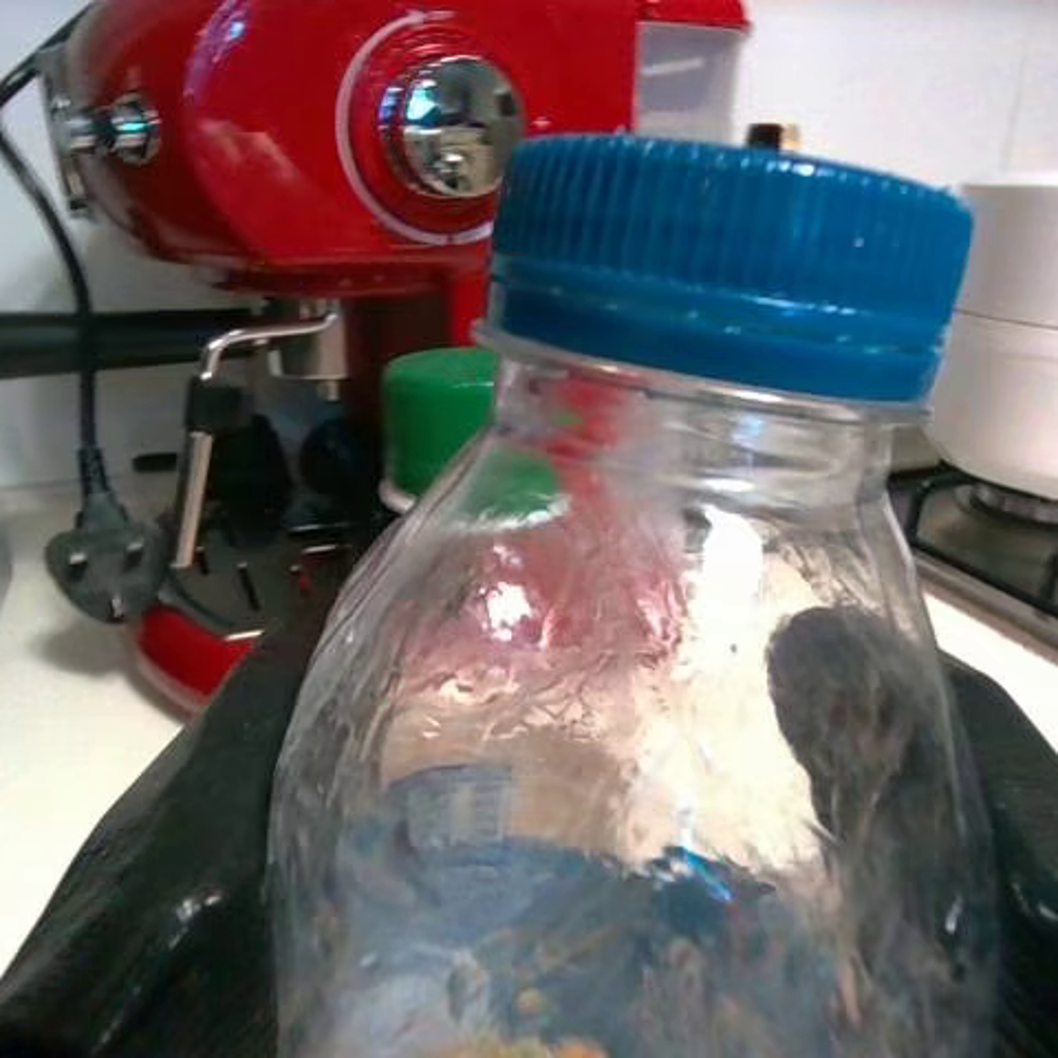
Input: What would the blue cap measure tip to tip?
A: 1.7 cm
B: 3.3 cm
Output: B
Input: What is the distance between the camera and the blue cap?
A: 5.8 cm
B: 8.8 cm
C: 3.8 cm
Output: A
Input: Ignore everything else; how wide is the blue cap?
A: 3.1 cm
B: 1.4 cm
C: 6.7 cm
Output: B
